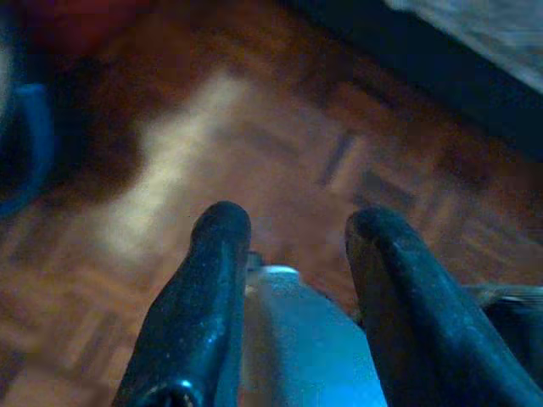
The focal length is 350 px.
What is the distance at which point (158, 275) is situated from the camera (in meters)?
0.64

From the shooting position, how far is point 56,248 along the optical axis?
626 millimetres

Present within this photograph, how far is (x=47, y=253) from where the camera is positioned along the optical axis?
24.64 inches

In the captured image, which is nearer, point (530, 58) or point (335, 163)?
point (530, 58)

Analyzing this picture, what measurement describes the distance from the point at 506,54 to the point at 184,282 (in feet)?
1.89

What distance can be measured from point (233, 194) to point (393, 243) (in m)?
0.59

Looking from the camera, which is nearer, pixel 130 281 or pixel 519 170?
pixel 130 281

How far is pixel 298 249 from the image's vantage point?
672mm

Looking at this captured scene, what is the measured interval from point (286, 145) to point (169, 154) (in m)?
0.22

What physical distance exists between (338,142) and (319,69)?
0.482 feet

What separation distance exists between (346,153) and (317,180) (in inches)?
3.13

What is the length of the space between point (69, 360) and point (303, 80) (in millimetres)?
691

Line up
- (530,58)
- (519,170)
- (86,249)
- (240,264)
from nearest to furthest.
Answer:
(240,264) < (530,58) < (86,249) < (519,170)

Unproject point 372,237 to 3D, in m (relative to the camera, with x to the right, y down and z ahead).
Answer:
(0.024, 0.008, 0.081)

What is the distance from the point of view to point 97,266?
24.92 inches

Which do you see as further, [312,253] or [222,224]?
[312,253]

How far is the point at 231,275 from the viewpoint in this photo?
66 millimetres

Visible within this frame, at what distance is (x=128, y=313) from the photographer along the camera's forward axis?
0.64 meters

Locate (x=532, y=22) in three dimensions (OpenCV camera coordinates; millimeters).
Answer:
(315, -223, 408)

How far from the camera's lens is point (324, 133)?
26.44 inches

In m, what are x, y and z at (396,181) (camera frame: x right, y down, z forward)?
(0.256, -0.050, 0.696)

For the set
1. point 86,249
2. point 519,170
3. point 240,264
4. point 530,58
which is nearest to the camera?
point 240,264

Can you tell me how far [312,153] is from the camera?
26.34 inches
